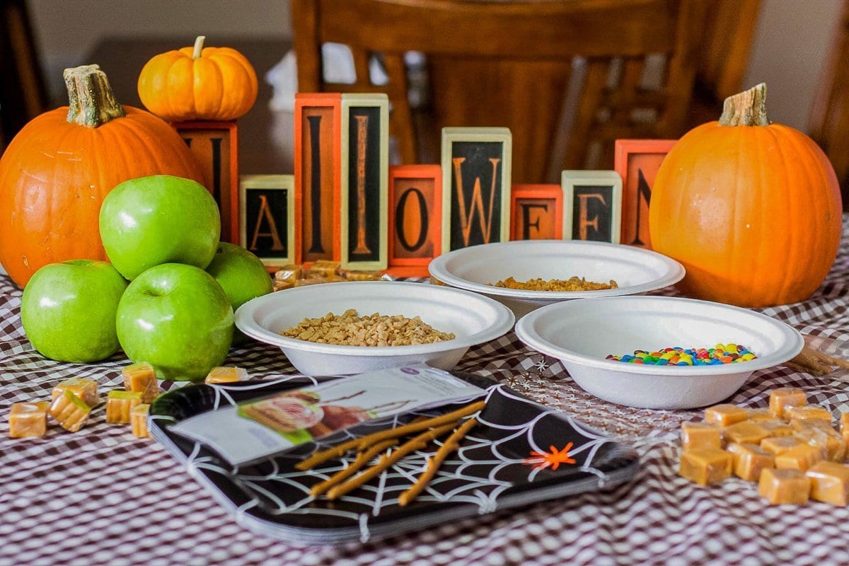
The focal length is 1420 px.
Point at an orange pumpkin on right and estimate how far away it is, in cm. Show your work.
Pixel: (747, 209)
Edge pixels: (725, 100), (774, 303)
Size in the image = sqrt((774 - 725)**2 + (303 - 100)**2) = 209 px
Real size ~ 15.0 cm
Depth = focal length * real size / size in the image = 1420 * 15.0 / 209 = 101.9 cm
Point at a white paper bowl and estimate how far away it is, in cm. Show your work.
Pixel: (654, 332)
Edge pixels: (516, 335), (796, 352)
Size in the image = sqrt((796 - 516)**2 + (352 - 335)**2) = 281 px
Real size ~ 17.3 cm
Depth = focal length * real size / size in the image = 1420 * 17.3 / 281 = 87.4 cm
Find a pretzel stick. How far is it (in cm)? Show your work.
Pixel: (388, 434)
Edge pixels: (294, 465), (484, 404)
Size in the image = sqrt((484 - 294)**2 + (465 - 404)**2) = 200 px
Real size ~ 10.3 cm
Depth = focal length * real size / size in the image = 1420 * 10.3 / 200 = 73.1 cm
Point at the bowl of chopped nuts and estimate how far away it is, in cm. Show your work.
Pixel: (373, 324)
Edge pixels: (238, 327), (513, 322)
Size in the image = sqrt((513 - 238)**2 + (327 - 322)**2) = 275 px
Real size ~ 17.3 cm
Depth = focal length * real size / size in the image = 1420 * 17.3 / 275 = 89.3 cm
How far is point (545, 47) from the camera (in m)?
1.348
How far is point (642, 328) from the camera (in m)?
0.905
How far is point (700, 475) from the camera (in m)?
0.735
